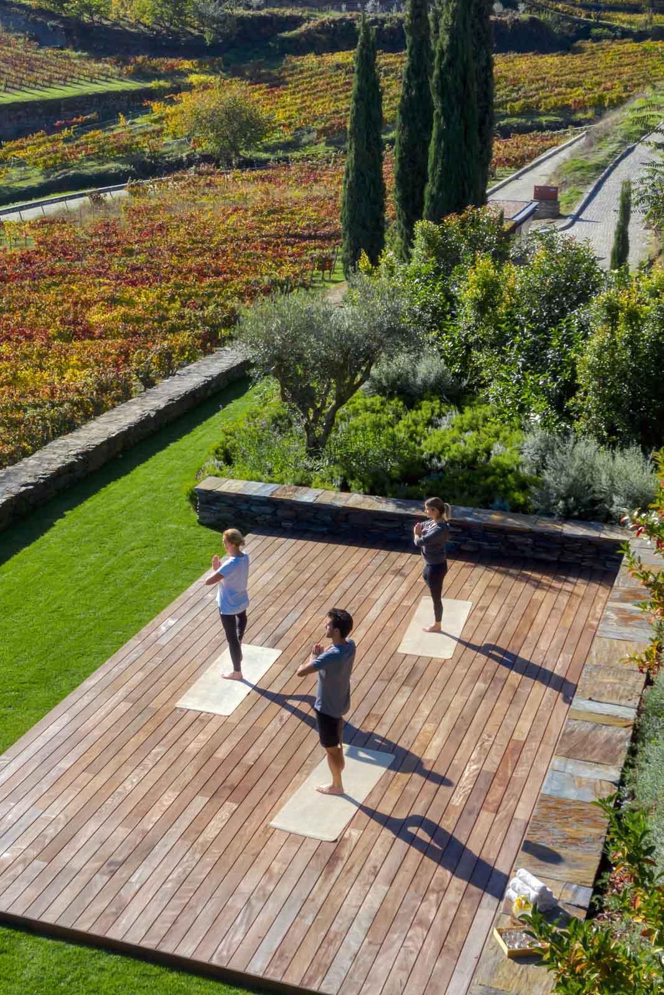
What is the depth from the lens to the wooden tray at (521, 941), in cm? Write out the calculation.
Edges: (498, 945), (543, 944)
Physical size parallel to the image plane ≈ 25.3 cm
Apparent size = sqrt((543 - 498)^2 + (945 - 944)^2) = 45 px
Focal length ≈ 940 px
Distance from the camera = focal length * physical size / apparent size = 940 * 25.3 / 45 = 528.5 cm
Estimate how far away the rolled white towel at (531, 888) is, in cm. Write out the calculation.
Edges: (510, 880), (551, 909)
Physical size parallel to the image plane ≈ 30.8 cm
Apparent size = sqrt((551 - 510)^2 + (909 - 880)^2) = 50 px
Distance from the camera = focal length * physical size / apparent size = 940 * 30.8 / 50 = 579.0 cm
